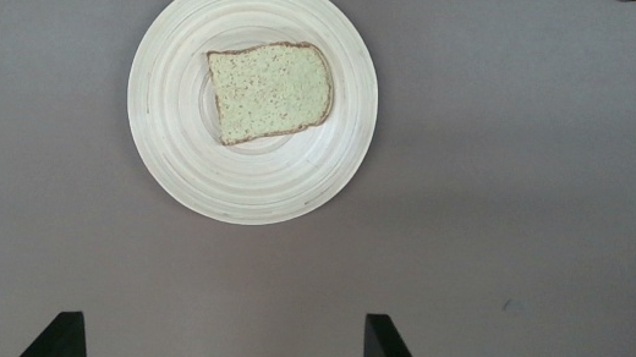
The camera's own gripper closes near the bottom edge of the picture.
[request] if the hand moves 20 cm straight ahead, does it still fall short of the plate at (x=263, y=181)
Return a boolean.
[reply] true
[request] Tell me whether the jaws would still fall short of the bread at (x=273, y=87) once pushed 30 cm along their axis. Return a boolean.
[reply] true
[request] What planar nudge makes the fingers point straight at the bread at (x=273, y=87)? I need it in centimetres. No need to be exact. Reply in plain English.
[reply] It needs 3 cm right and 12 cm up.
[request] Gripper needs to go left or right to reach the plate at (x=263, y=181)? Reply in plain English.
[reply] The plate at (x=263, y=181)? right.
